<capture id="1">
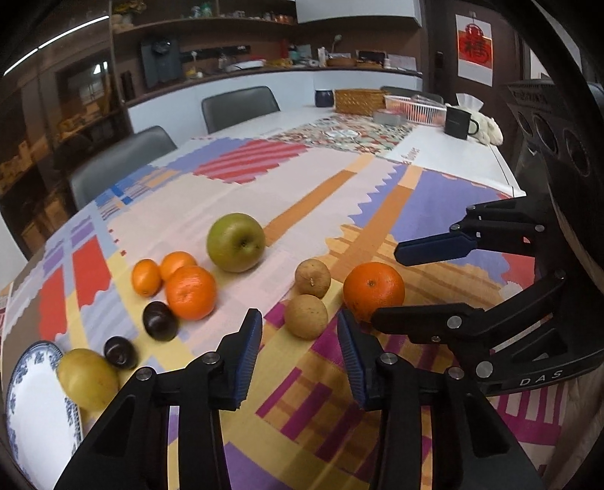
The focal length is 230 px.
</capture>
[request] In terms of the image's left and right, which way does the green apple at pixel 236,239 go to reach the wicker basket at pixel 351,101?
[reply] Right.
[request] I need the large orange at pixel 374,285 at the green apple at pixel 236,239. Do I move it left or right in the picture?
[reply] Left.
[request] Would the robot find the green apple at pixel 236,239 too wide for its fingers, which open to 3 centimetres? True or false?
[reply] True.
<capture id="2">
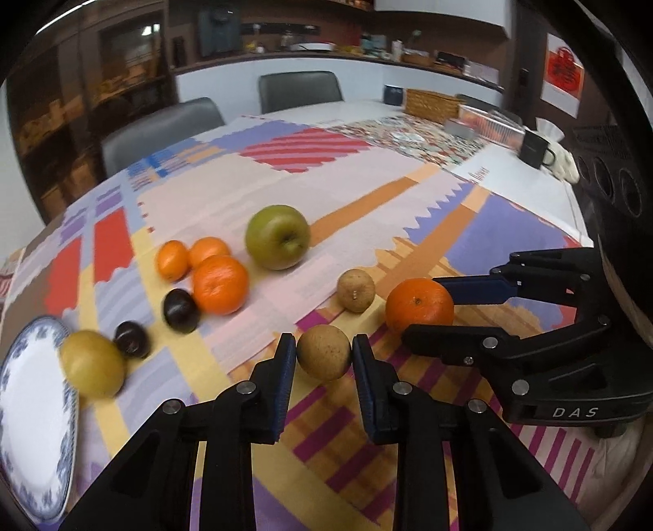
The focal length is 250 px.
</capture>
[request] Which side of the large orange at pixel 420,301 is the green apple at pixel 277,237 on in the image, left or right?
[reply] Left.
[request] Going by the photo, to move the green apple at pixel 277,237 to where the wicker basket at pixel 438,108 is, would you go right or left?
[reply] Right.
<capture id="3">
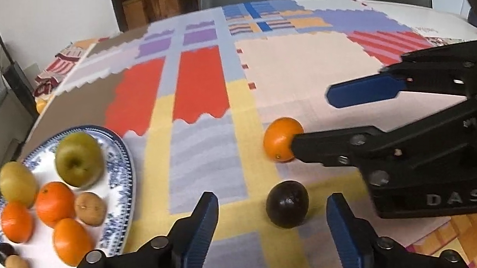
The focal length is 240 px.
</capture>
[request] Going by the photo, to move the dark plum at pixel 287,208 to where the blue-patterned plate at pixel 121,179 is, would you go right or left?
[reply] Left.
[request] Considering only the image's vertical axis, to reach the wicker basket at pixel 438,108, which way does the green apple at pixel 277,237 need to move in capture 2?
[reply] Up.
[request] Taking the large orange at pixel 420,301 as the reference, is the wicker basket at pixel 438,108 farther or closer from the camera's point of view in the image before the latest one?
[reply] Farther.
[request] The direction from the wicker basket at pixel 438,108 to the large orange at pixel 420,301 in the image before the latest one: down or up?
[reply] Down.
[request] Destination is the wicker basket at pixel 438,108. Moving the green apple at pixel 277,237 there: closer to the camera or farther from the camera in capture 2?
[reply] Farther.
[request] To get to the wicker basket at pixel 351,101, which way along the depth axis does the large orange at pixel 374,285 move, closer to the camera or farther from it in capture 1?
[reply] Farther.
